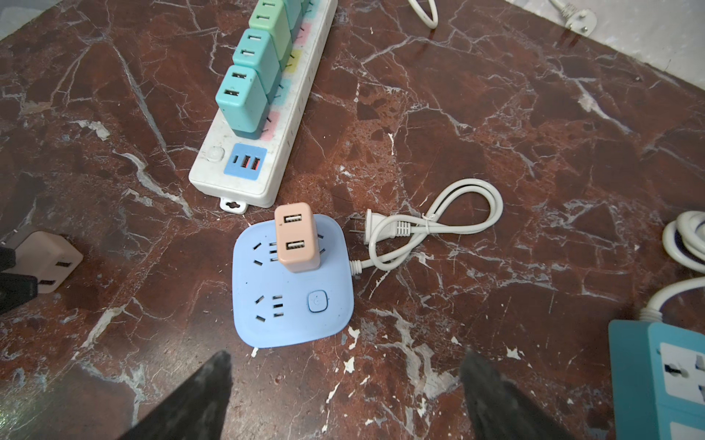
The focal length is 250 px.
Scanning this photo from bottom to top, which of the blue socket block seen at (255, 54) or the blue square socket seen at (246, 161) do you reach last? -> the blue socket block
If the gripper needs to retreat from the blue square socket, does it go left or right from the camera's viewpoint? -> right
After a vertical flip (top swapped with bottom), which half of the image would the blue square socket be in, left or right? -> left
